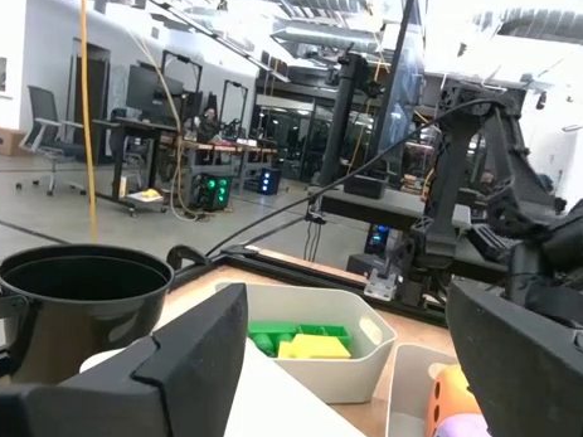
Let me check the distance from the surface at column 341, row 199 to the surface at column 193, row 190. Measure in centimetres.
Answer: They're about 379.0 cm apart.
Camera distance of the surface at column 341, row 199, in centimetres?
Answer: Maybe 121.0 cm.
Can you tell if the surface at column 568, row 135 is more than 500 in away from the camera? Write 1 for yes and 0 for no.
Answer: 0
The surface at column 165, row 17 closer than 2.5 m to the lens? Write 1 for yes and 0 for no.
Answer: 0
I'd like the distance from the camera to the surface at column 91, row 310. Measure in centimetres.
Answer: Maybe 32.7 cm.
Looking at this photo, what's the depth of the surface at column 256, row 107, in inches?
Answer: I'd estimate 227.1 in.
